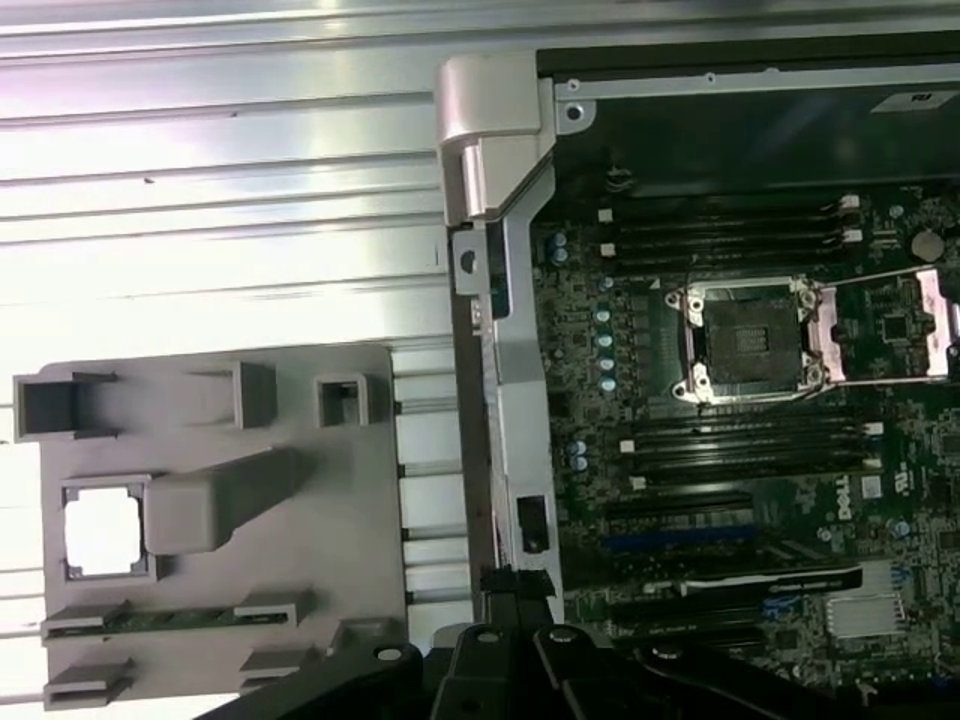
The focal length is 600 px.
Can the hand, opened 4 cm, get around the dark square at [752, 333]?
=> No
